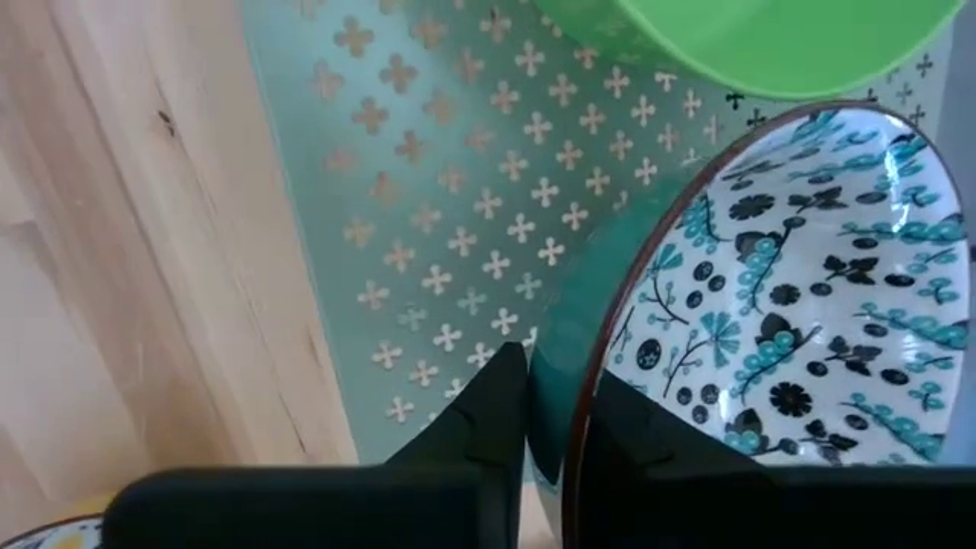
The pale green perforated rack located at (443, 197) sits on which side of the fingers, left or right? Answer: left
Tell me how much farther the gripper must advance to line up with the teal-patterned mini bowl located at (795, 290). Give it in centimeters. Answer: 4.6
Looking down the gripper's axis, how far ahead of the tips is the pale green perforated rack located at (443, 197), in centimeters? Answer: 16.4
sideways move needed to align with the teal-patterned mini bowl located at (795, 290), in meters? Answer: right 0.083
